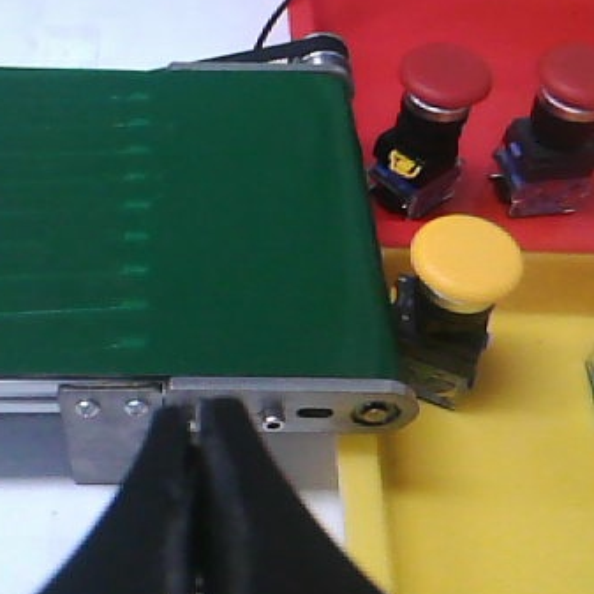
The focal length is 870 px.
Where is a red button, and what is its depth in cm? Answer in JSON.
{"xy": [445, 76], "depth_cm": 35.5}
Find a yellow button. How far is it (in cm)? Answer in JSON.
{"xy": [466, 258], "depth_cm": 29.6}
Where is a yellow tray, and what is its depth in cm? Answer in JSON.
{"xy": [559, 545], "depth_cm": 31.1}
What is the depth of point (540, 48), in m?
0.49
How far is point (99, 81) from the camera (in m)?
0.36
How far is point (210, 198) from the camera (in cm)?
32.1
